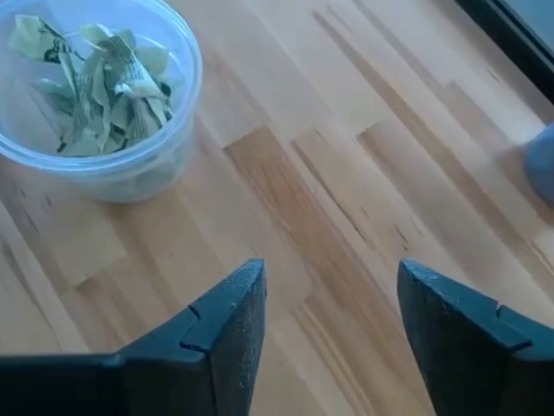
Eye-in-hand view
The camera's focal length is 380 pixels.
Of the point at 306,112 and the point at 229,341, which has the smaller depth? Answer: The point at 229,341.
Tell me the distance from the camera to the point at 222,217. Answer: About 25.1 cm.
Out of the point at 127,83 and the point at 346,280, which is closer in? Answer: The point at 127,83.
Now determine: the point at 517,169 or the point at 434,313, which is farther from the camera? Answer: The point at 517,169.
